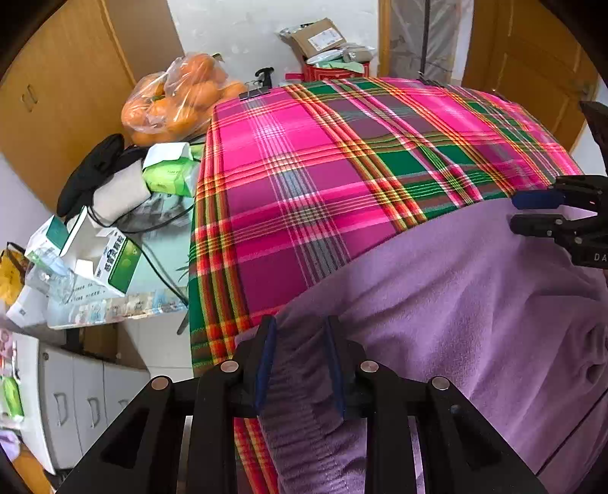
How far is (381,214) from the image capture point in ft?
0.54

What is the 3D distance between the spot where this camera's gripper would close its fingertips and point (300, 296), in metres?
0.01

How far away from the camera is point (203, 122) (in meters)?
0.41

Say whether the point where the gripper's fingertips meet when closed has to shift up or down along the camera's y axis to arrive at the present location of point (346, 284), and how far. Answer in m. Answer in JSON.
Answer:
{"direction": "up", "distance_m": 0.021}

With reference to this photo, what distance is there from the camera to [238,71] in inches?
32.71

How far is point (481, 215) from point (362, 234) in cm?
10.2

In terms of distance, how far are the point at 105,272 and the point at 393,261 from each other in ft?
1.18

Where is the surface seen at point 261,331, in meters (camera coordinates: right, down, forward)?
(-0.019, 0.032, 0.102)

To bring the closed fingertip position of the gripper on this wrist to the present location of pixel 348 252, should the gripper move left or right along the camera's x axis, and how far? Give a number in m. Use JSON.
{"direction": "right", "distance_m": 0.030}

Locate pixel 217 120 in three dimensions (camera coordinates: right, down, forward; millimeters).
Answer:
(-120, -198, 271)

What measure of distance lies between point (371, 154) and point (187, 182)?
296 millimetres

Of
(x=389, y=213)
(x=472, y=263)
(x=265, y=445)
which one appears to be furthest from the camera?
(x=389, y=213)

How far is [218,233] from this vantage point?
6.70 inches

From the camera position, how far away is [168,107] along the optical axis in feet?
1.18

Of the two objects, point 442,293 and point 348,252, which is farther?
point 348,252

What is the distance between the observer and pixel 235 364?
0.08 metres

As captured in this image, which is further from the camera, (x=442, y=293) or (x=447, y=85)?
(x=447, y=85)

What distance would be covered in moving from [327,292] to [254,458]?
111 mm

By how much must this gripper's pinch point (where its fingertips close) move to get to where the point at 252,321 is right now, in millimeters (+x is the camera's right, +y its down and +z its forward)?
(-30, 2, 7)

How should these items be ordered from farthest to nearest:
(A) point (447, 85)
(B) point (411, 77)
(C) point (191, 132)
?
(B) point (411, 77)
(C) point (191, 132)
(A) point (447, 85)

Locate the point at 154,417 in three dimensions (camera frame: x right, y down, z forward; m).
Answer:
(-0.044, 0.047, 0.048)

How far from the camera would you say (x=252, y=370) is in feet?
0.25

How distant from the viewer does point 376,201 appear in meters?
0.17

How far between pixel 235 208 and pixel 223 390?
147 millimetres

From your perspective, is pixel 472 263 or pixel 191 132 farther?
pixel 191 132

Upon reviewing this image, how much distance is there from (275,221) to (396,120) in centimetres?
20.2

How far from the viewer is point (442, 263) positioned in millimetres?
129
